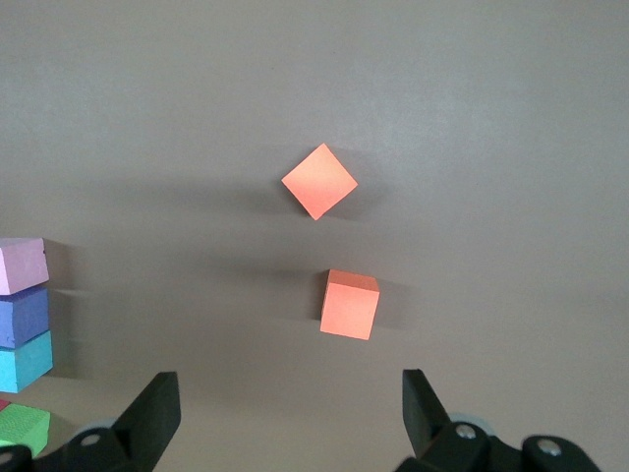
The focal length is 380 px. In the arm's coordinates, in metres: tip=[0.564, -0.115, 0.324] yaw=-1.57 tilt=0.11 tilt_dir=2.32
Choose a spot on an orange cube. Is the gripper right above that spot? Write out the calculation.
Orange cube: pixel (352, 294)
Where the gripper would land: (325, 236)
Error right in the image ≈ 0.033 m
Error up in the image ≈ -0.058 m
Image right, in the arm's axes = (cos(yaw), sin(yaw)) = (cos(-1.57), sin(-1.57)) = (0.001, -1.000)
Image up, in the arm's axes = (-sin(yaw), cos(yaw)) = (1.000, 0.001)
Move = error right · image right + error up · image up = 0.033 · (0.001, -1.000) + (-0.058) · (1.000, 0.001) = (-0.058, -0.033) m
New position = tip + move = (0.564, -0.115) + (-0.058, -0.033) = (0.506, -0.148) m
Distance to move = √((-0.058)² + (-0.033)²) = 0.067 m
Lined up (within 0.02 m)? 0.067 ≥ 0.02, so no
